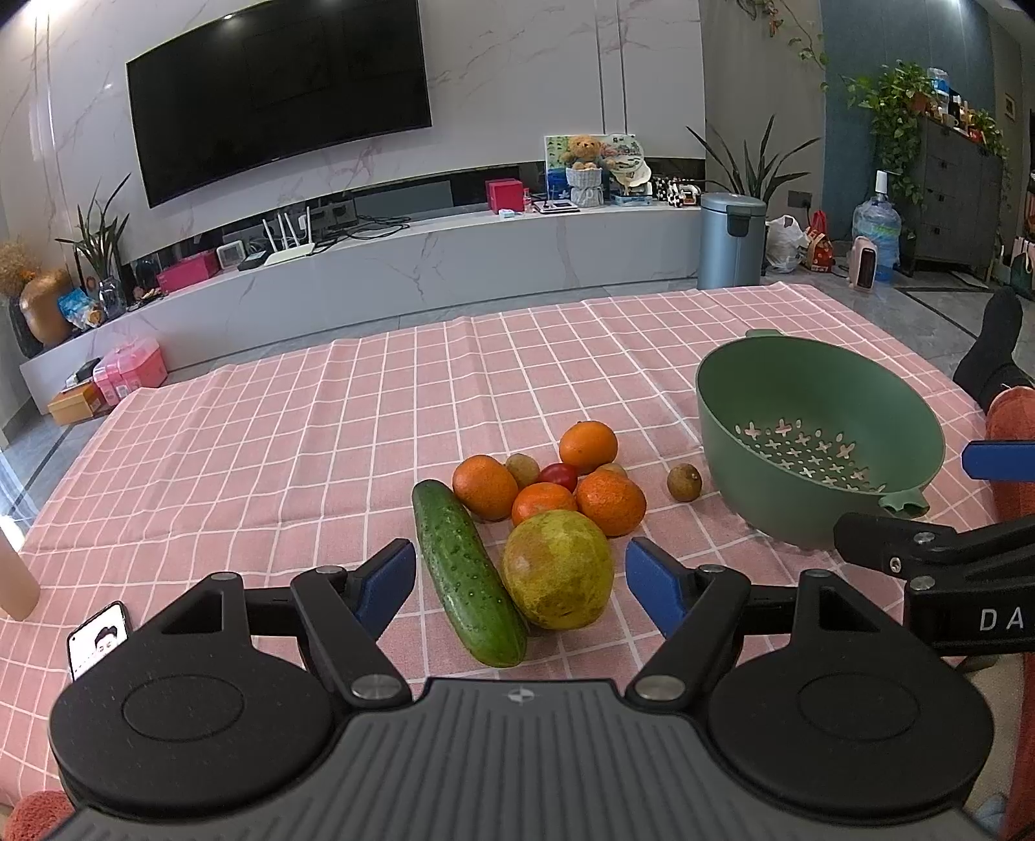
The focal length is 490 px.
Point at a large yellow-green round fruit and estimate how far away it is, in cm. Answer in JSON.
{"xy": [558, 570], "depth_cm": 23.5}
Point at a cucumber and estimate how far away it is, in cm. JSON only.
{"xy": [466, 570], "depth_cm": 26.5}
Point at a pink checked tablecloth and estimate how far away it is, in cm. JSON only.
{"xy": [259, 466], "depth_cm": 41.5}
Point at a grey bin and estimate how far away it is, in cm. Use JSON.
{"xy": [731, 240], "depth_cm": 144.7}
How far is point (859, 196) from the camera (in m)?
1.945
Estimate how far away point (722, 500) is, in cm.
33.1
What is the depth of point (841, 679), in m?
0.053
